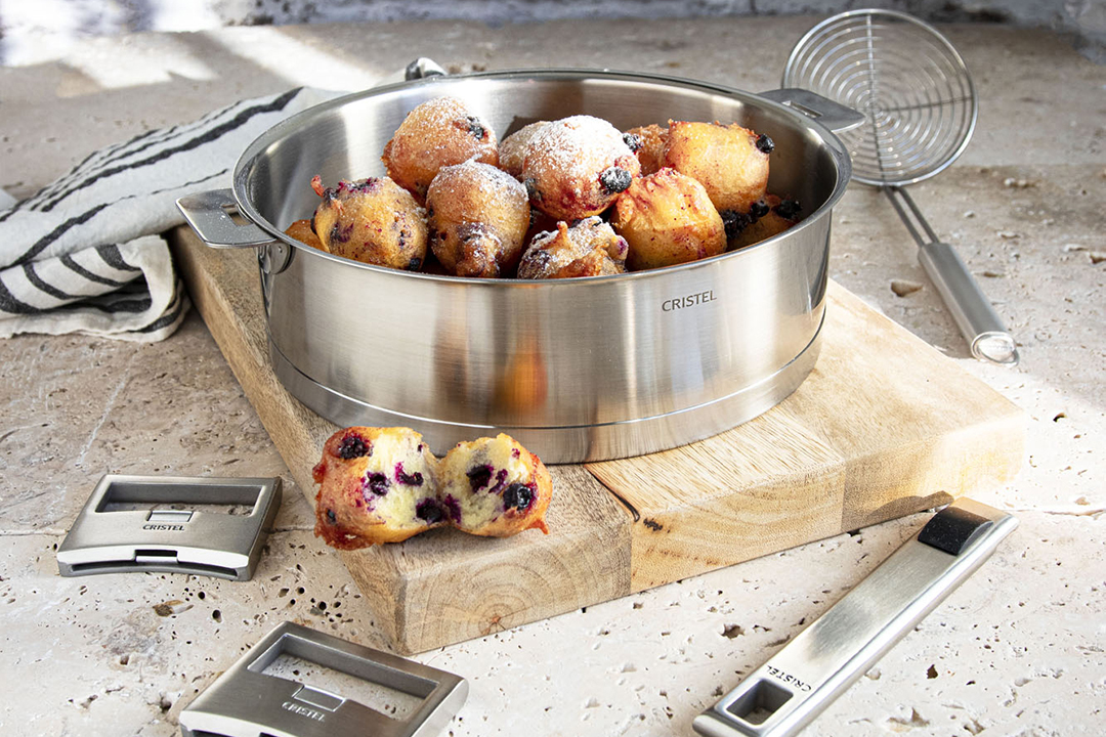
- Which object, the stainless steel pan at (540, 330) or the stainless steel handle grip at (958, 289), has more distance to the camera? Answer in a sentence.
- Between the stainless steel pan at (540, 330) and the stainless steel handle grip at (958, 289), the greater distance from the camera belongs to the stainless steel handle grip.
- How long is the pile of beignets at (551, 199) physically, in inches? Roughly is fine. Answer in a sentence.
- Physically, the pile of beignets at (551, 199) is about 8 in in length.
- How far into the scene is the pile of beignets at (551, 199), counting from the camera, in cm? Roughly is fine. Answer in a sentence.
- The pile of beignets at (551, 199) appears at a camera distance of 66 cm.
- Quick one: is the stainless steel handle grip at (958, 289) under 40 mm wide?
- yep
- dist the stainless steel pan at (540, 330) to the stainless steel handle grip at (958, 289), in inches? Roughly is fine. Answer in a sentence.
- The vector from the stainless steel pan at (540, 330) to the stainless steel handle grip at (958, 289) has a length of 11 in.
